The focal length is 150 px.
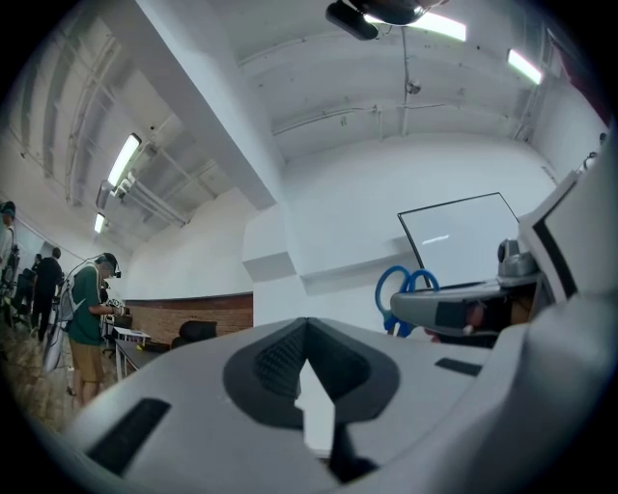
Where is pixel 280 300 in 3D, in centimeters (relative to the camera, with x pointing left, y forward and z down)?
(20.4, 103.2, 40.5)

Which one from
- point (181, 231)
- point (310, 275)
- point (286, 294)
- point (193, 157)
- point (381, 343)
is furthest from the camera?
point (181, 231)

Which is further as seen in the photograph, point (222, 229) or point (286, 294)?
point (222, 229)

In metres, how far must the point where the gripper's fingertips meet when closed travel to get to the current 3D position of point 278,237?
1.020

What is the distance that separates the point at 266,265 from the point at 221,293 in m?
0.673

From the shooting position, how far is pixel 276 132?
4.991ft

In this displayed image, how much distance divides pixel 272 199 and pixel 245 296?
0.984m

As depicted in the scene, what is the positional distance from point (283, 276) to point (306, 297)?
25.6 cm

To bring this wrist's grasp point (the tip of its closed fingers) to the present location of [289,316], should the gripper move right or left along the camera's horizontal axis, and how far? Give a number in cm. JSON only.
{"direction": "left", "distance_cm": 14.1}

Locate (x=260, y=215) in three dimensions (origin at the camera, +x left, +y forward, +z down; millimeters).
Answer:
(437, 1280, -278)

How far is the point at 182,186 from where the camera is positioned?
188.6cm

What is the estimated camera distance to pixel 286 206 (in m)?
1.285

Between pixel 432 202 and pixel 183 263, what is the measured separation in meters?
3.037

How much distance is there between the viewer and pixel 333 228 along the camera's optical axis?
1.201 meters

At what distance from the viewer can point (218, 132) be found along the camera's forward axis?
0.679 metres

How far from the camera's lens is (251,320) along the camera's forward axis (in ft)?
4.037

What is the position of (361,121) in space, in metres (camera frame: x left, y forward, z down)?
(-0.670, 1.435, -1.572)

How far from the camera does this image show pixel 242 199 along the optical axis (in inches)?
74.20

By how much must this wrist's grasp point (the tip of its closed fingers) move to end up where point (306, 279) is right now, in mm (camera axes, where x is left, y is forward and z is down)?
(21, 1090, 226)

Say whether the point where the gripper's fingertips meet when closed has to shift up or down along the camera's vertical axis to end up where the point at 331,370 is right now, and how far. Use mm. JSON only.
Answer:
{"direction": "down", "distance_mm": 25}

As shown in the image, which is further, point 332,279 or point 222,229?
point 222,229

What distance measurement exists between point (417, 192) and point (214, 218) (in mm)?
2515

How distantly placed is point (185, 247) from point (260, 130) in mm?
1971

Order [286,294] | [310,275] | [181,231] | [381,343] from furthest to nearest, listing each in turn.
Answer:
[181,231], [310,275], [286,294], [381,343]

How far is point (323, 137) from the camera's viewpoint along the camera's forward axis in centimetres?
163.6

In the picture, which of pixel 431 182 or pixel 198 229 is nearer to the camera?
pixel 431 182

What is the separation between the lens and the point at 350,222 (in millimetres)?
1181
